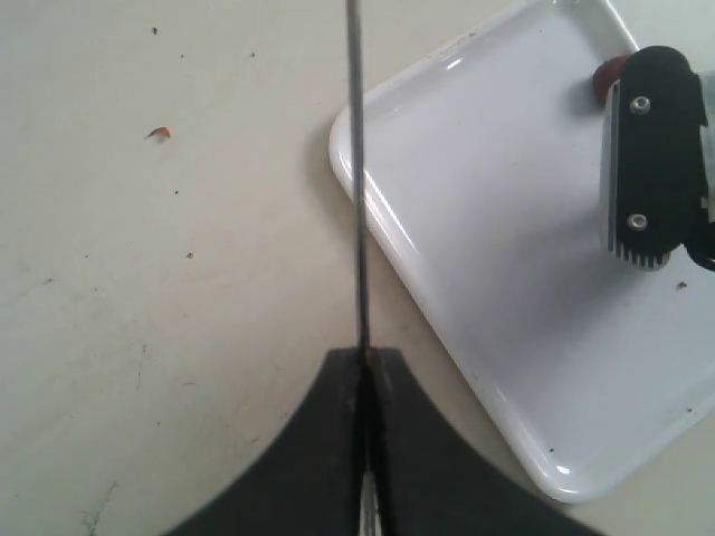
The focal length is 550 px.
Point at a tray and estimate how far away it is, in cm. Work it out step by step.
Location: (582, 351)
Opposite edges: (448, 44), (681, 432)
Size in pixels = sqrt((681 - 448)**2 + (432 - 44)**2) = 453 px
Real size ~ 26.0 cm
Depth = focal length * real size / size in pixels = 550 * 26.0 / 453 = 31.6 cm
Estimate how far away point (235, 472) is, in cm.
29.1
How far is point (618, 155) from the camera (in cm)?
20.4
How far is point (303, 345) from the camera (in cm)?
30.0
